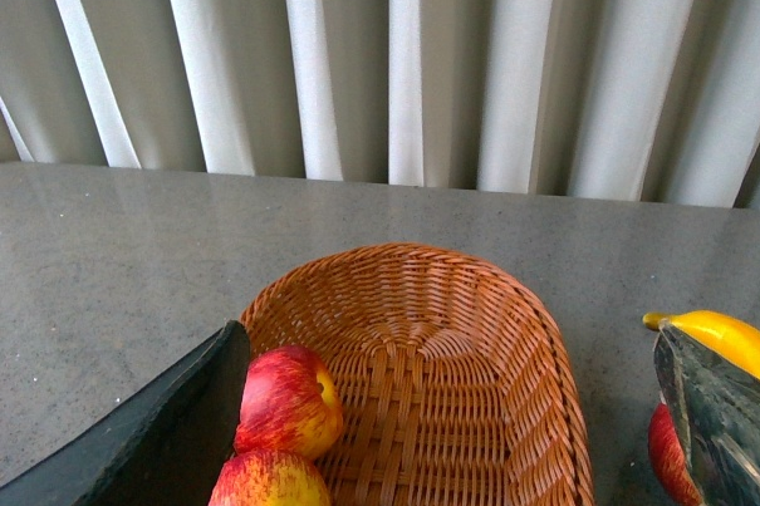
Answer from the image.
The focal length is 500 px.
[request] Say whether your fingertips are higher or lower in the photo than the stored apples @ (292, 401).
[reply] In the photo, the fingertips appear higher than the stored apples @ (292, 401).
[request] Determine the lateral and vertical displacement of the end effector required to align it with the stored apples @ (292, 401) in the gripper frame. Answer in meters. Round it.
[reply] Move the gripper 0.07 meters to the left and 0.15 meters down.
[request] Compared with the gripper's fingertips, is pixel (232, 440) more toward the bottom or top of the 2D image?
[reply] Pixel (232, 440) is nearer the bottom of the 2D image than the gripper's fingertips.
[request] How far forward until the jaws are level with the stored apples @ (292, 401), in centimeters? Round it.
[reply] Still 12 centimeters.
